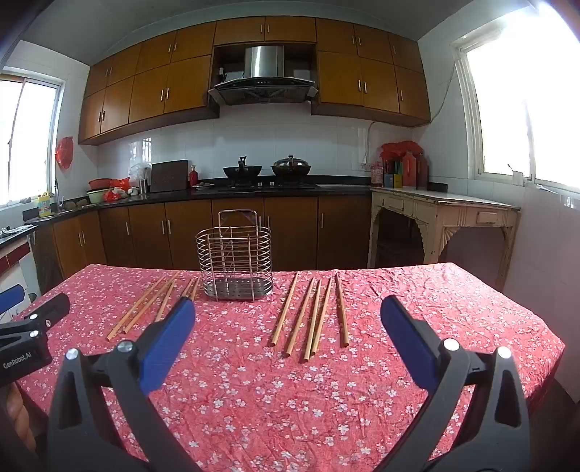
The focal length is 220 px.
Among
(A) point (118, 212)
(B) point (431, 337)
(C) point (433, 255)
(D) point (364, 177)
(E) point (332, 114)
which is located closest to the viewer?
(B) point (431, 337)

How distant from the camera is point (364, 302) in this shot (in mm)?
417

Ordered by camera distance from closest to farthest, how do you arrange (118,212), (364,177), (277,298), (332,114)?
(277,298), (118,212), (332,114), (364,177)

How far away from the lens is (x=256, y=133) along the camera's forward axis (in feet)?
6.282

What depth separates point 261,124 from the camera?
6.218 feet

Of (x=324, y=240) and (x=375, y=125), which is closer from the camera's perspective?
(x=324, y=240)

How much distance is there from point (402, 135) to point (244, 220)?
185.1cm

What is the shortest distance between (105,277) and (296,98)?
1.946 m

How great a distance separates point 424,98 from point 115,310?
2520mm

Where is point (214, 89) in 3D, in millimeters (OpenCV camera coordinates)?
(-584, -1151, 1395)

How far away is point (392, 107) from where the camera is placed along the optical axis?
1562 mm

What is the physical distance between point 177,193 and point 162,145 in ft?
2.422

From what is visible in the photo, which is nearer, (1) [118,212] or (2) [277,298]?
(2) [277,298]

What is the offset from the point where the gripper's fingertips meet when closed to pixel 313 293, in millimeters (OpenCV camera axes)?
(51, 83, 333)

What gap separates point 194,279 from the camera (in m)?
0.504

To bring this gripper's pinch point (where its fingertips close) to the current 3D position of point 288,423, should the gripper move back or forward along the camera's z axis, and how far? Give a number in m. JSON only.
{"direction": "forward", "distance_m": 0.047}

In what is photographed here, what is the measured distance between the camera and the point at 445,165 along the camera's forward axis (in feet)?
5.022

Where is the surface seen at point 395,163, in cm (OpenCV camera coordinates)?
(103.2, -71.4, 190.3)

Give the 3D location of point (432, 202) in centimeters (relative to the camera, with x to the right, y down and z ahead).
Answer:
(60.7, -14.8, 79.5)

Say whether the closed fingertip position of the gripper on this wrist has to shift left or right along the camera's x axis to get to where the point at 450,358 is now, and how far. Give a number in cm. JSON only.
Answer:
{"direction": "right", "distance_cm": 5.6}

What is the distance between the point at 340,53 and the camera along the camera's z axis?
140.9cm

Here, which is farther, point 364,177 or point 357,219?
point 364,177

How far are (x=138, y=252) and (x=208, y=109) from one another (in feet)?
4.397

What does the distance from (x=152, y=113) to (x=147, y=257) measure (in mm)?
1244

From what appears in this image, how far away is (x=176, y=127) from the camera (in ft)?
6.032

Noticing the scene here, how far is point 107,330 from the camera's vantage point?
0.276 m

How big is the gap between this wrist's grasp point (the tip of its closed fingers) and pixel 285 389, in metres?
0.174
